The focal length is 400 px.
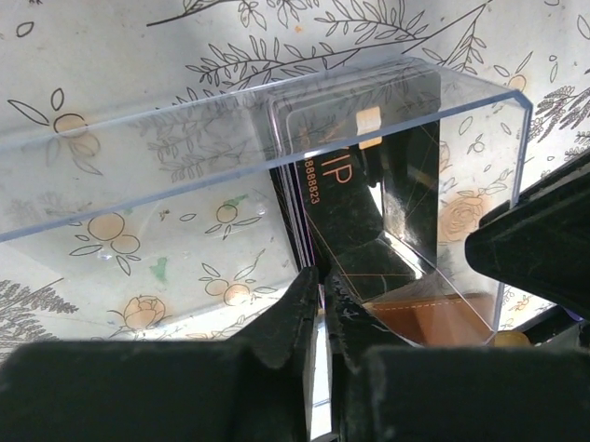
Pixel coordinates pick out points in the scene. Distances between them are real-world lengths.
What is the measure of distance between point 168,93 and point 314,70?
5.0cm

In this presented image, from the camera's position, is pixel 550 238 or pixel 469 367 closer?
pixel 469 367

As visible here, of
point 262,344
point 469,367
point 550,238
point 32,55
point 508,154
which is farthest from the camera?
point 508,154

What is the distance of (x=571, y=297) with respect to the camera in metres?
0.10

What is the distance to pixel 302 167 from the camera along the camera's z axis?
5.03 inches

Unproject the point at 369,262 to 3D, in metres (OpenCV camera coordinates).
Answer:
(0.029, 0.016, 0.155)

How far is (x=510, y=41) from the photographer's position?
152mm

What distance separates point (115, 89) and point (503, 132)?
156 mm

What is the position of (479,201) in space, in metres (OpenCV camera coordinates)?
(0.091, -0.010, 0.191)

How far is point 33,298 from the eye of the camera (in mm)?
159

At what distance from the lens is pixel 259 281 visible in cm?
18.2

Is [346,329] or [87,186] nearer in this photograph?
[346,329]

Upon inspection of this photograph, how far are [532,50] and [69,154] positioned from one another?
178mm

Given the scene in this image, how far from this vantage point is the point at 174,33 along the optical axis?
0.410 feet

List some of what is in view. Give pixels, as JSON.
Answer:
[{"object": "clear box", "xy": [116, 174]}]

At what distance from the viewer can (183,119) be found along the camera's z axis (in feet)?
0.45

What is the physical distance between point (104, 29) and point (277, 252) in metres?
0.10

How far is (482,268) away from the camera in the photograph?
12.1 centimetres
